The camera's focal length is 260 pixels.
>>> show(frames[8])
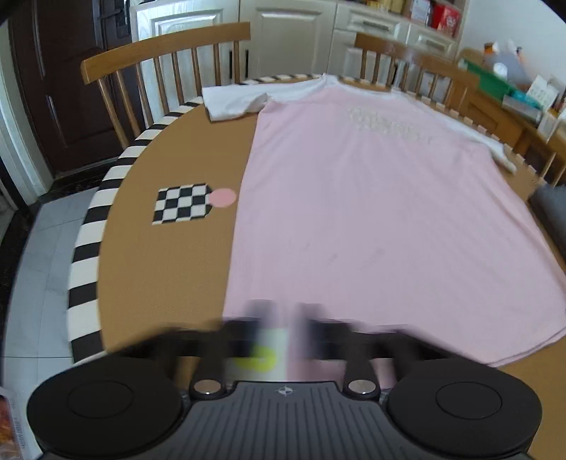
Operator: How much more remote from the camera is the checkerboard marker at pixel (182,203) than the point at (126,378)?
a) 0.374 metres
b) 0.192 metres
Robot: b
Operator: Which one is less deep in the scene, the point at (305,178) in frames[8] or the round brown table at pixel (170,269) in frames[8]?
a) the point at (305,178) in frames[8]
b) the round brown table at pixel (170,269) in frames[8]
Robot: b
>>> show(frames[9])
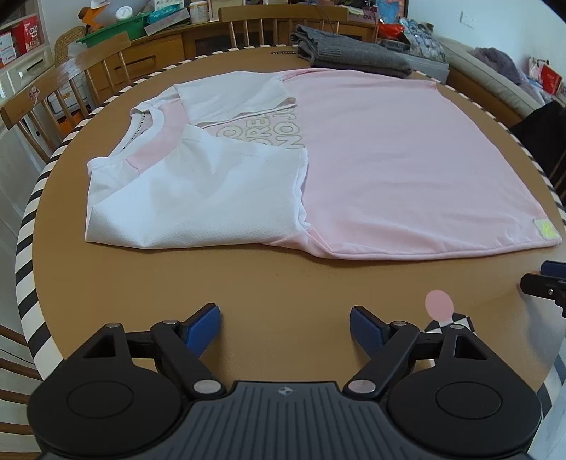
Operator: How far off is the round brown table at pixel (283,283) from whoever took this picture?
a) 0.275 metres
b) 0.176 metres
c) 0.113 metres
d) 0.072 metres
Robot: b
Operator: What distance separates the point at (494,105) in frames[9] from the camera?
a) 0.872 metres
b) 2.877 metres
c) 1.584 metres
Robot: a
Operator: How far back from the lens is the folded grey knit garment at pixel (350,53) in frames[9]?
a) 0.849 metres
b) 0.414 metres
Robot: b
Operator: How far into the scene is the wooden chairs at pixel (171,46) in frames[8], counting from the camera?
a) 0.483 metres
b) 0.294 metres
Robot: a
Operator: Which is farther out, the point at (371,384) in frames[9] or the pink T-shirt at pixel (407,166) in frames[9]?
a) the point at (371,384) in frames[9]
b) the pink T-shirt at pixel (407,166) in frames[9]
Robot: b
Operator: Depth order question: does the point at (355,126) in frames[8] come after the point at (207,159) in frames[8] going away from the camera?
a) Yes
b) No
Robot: a
